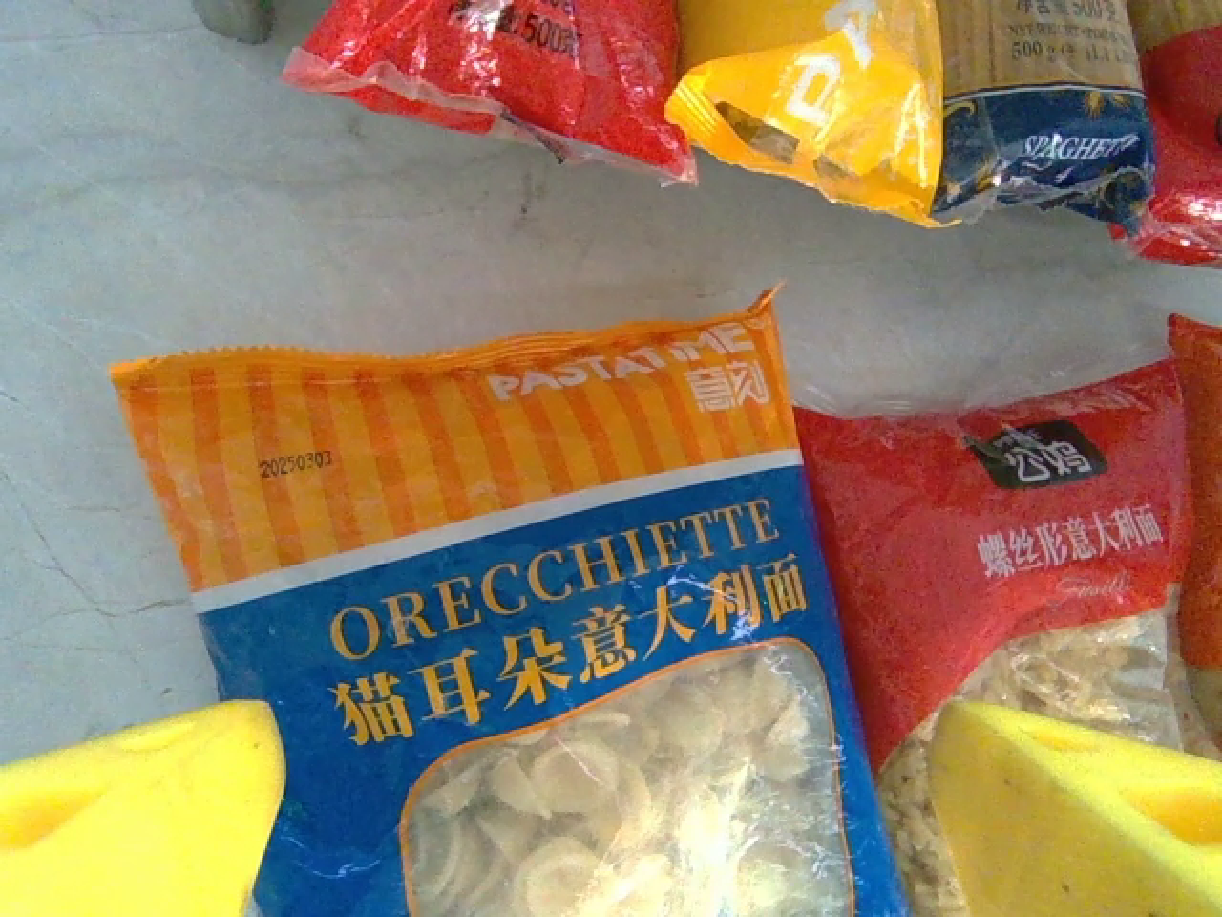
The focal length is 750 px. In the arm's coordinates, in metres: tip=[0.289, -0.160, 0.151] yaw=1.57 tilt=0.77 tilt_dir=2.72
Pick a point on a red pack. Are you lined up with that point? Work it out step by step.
Red pack: at (566, 75)
Where the gripper would land if it went straight down: (470, 700)
Gap right in the image ≈ 0.007 m
Gap up in the image ≈ 0.129 m
Image right, in the arm's axes = (cos(yaw), sin(yaw)) = (cos(1.57), sin(1.57)) = (0.001, 1.000)
Image up, in the arm's axes = (-sin(yaw), cos(yaw)) = (-1.000, 0.001)
Move = gap right · image right + gap up · image up = 0.007 · (0.001, 1.000) + 0.129 · (-1.000, 0.001) = (-0.129, 0.007) m
Target = tip + move = (0.289, -0.160) + (-0.129, 0.007) = (0.160, -0.153) m
Distance to move = √((-0.129)² + 0.007²) = 0.129 m
Lined up (within 0.02 m)? 0.129 ≥ 0.02, so no
